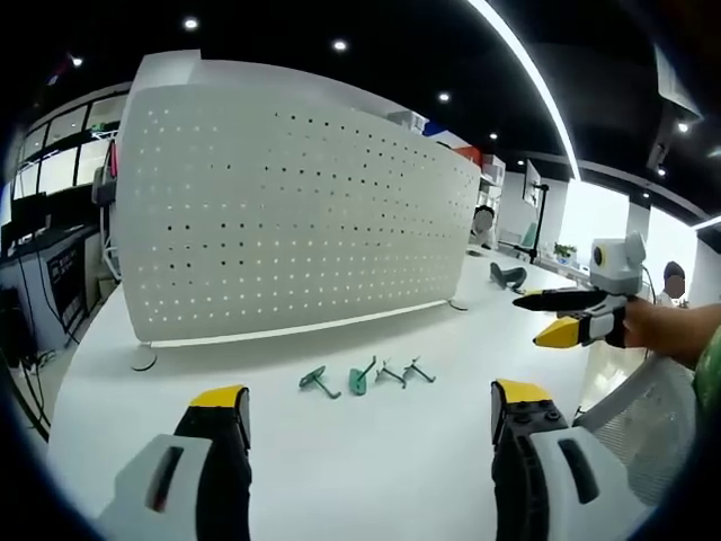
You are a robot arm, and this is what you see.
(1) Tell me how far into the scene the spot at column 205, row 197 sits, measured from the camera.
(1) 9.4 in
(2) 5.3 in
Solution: (1)
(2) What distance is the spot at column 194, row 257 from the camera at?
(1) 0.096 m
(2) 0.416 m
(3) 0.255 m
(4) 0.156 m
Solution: (3)
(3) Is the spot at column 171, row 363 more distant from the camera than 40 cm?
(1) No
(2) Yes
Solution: (1)
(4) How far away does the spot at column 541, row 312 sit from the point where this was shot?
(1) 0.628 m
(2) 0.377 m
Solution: (1)
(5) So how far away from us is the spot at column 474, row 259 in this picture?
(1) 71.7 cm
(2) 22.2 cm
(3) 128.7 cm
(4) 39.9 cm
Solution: (3)
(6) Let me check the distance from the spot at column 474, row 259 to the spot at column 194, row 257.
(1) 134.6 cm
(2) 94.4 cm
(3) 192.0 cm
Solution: (1)
